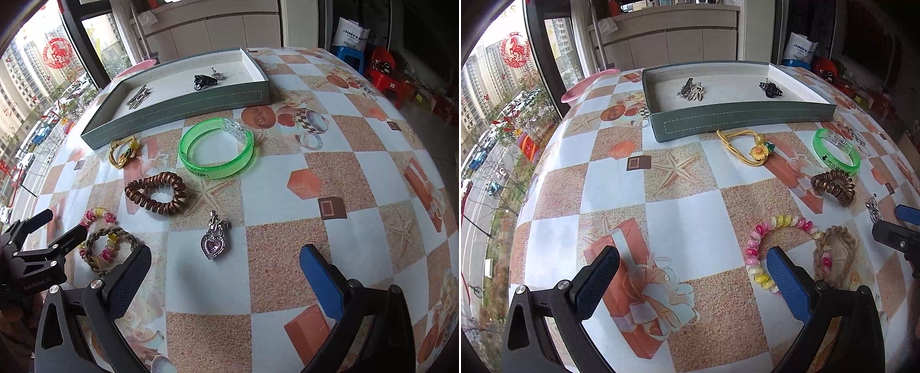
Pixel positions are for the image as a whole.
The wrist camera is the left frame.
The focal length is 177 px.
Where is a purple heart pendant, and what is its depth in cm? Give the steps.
Location: (213, 244)
Opposite edges: (205, 232), (225, 239)
Apparent span = √((225 - 205)² + (239 - 232)²) = 21 px
Actual span ≈ 1.6 cm
Depth = focal length × actual span / apparent span = 177 × 1.6 / 21 = 13.5 cm
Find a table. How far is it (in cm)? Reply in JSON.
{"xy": [359, 160], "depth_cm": 14.3}
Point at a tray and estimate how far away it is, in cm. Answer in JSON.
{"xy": [178, 110], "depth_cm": 19.9}
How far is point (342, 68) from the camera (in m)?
0.25
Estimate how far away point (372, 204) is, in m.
0.12
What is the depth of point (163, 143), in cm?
19.5
